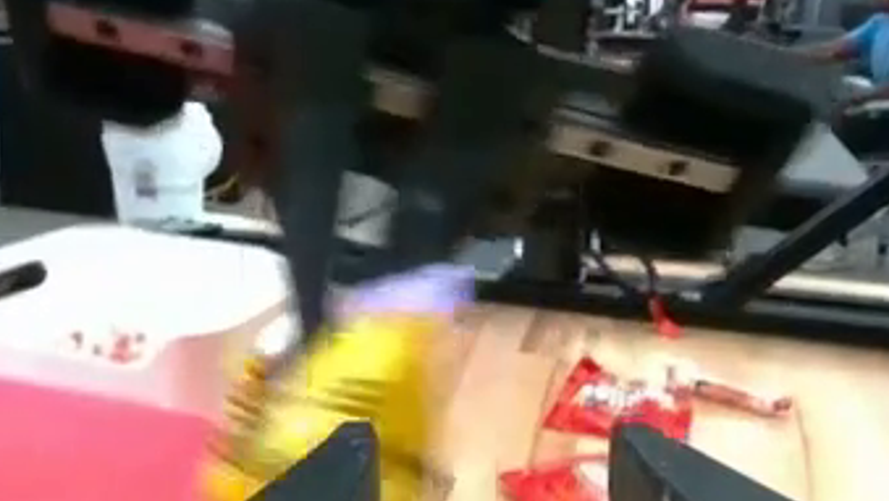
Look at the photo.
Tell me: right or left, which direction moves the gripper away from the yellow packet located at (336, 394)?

Right.

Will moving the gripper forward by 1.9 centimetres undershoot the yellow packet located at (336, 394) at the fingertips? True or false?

True.

